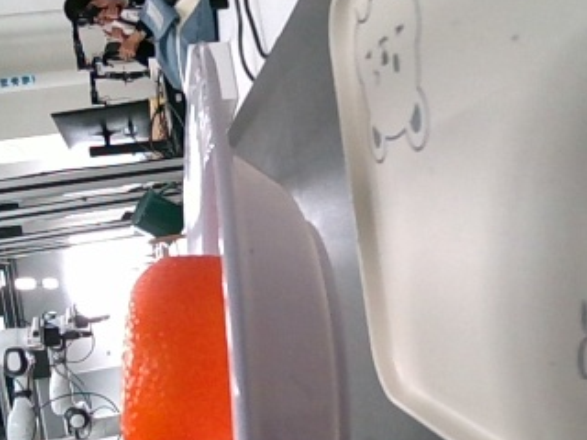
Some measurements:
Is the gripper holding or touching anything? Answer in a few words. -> No gripper visible, so can't tell
Seen from the camera, which is farther off, the spot at (496, 26) or the spot at (246, 96)? Answer in JSON. -> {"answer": "spot at (246, 96)"}
What distance separates the orange at (178, 363) from the camera? (Unit: inches) Answer in JSON. -> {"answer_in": 7.6}
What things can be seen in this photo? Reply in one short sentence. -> There is an orange fruit-like object, a white dish, a cream tray with a bear drawing, a grey table, a monitor, a dark green container, robot arms and a person in the background.
Tell me how far into the scene the spot at (373, 400) sits, measured from the camera. (Unit: inches) Answer in JSON. -> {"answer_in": 21.5}
From the camera, how far is the plate at (233, 255)? (Unit: inches) Answer in JSON. -> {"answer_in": 6.4}
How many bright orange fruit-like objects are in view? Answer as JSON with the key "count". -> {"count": 1}
